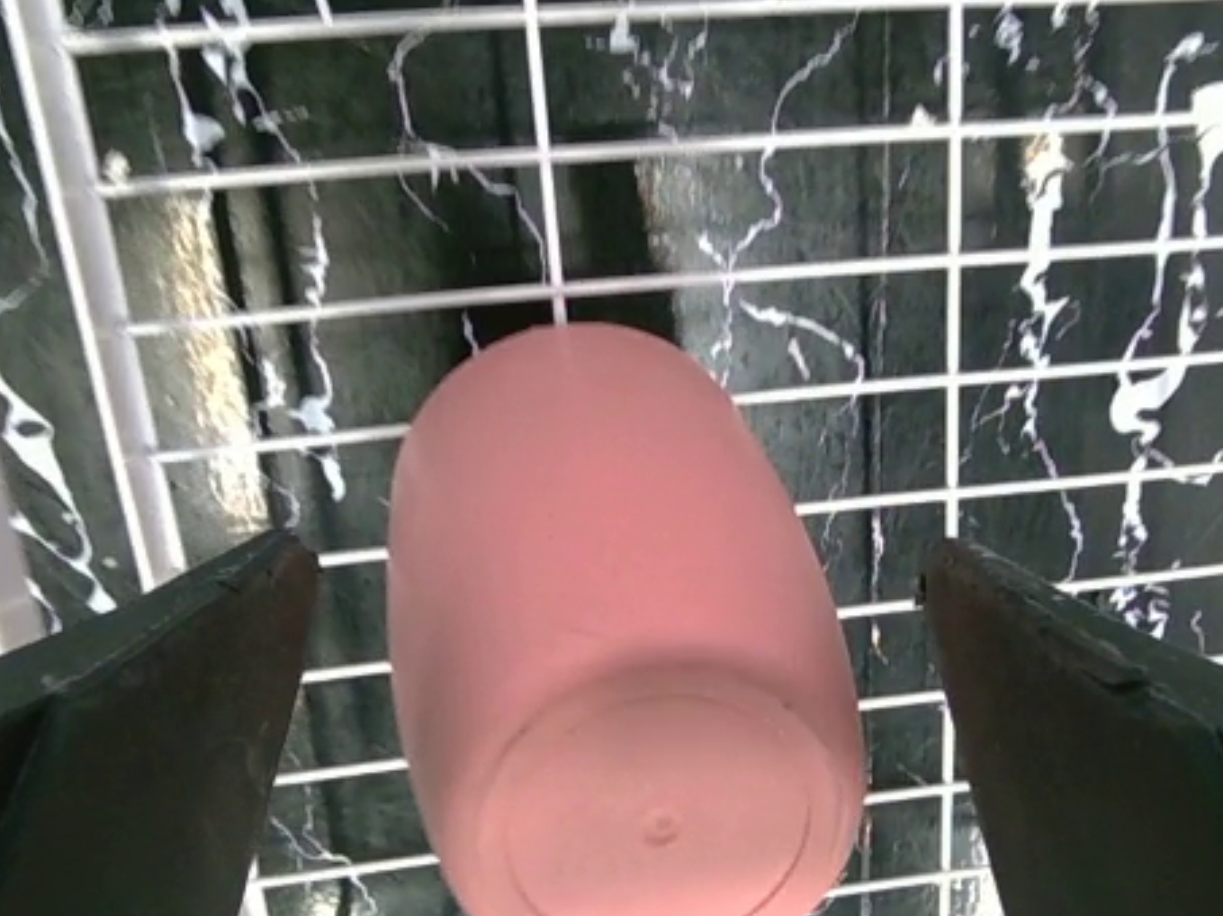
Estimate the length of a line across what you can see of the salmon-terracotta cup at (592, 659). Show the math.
True span ~ 6.0 cm
Opposite edges: (397, 708), (829, 600)
Span in the image = sqrt((829 - 397)**2 + (708 - 600)**2) = 445 px
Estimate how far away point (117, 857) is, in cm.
9.2
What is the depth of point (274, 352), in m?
0.252
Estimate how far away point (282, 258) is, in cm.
24.6
